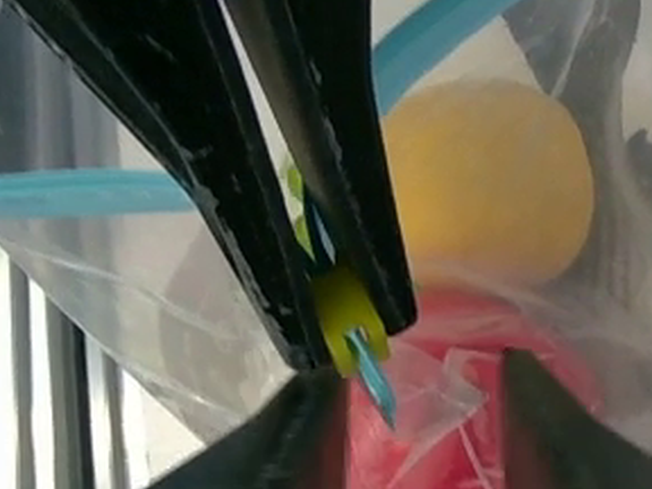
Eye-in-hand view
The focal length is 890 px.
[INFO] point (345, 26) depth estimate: 10 cm
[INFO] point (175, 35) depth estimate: 10 cm
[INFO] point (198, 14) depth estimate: 10 cm
